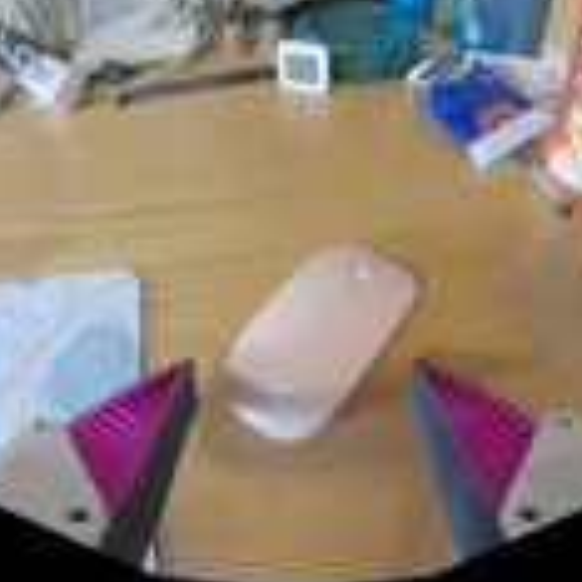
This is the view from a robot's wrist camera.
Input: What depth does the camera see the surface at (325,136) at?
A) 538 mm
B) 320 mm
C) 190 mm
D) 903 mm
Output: B
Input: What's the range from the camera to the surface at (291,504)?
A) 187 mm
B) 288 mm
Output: A
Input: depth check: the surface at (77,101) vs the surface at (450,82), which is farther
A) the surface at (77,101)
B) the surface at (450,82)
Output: A
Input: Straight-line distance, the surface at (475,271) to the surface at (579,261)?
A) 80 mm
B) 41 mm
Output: A
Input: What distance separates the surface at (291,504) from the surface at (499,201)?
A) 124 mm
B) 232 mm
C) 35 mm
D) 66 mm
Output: B
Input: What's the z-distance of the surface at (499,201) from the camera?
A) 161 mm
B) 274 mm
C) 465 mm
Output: B
